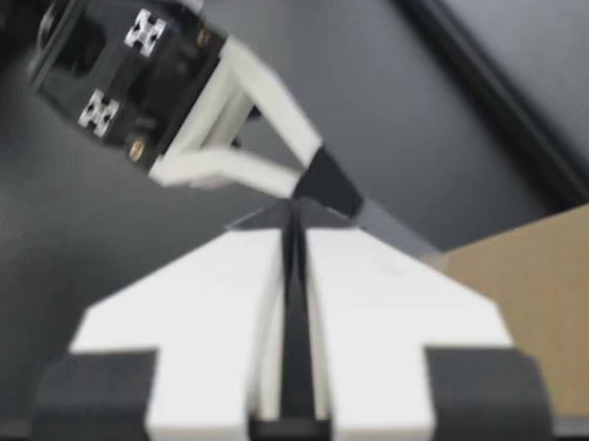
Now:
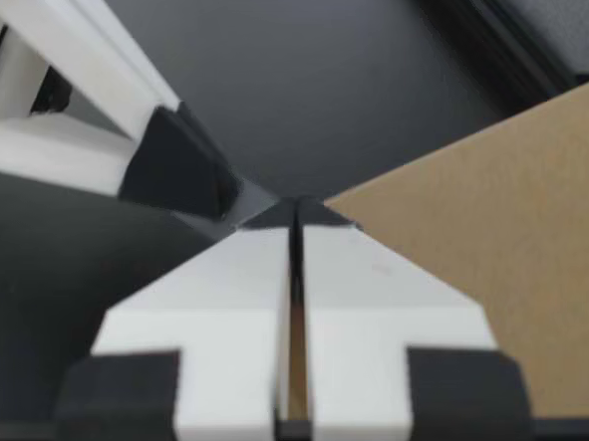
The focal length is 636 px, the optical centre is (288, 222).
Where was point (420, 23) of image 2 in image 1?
[494, 149]
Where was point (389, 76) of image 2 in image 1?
[470, 186]
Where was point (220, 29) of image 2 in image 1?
[345, 144]
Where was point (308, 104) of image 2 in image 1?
[408, 202]
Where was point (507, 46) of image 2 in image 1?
[561, 169]
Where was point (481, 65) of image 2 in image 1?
[541, 182]
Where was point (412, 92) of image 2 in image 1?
[487, 198]
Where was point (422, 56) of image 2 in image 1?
[495, 173]
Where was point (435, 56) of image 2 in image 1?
[505, 173]
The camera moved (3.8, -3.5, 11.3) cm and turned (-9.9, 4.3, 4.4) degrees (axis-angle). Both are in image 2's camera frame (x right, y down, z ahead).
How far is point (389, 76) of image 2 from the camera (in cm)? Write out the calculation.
Match in image 1: (470, 186)
Lens distortion: small
With the camera's turn undone = (470, 186) rotated by (9.9, -4.3, -4.4) degrees = (416, 63)
Shift in x = 416 - 389 = 27 px
Pixels from centre = 416 - 288 = 128 px
Depth = (focal length * move right - pixels from centre * move ahead) / shift = (636 * 3.8 - 128 * 11.3) / 27 = (2416.8 - 1446.4) / 27 = 970.4 / 27 = 35.9 cm
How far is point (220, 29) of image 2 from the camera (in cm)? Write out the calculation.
Match in image 1: (345, 144)
Lens distortion: small
With the camera's turn undone = (345, 144) rotated by (9.9, -4.3, -4.4) degrees = (288, 27)
Shift in x = 288 - 220 = 68 px
Pixels from centre = 288 - 288 = 0 px
Depth = (focal length * move right - pixels from centre * move ahead) / shift = (636 * 3.8 - 0 * 11.3) / 68 = (2416.8 - 0) / 68 = 2416.8 / 68 = 35.5 cm
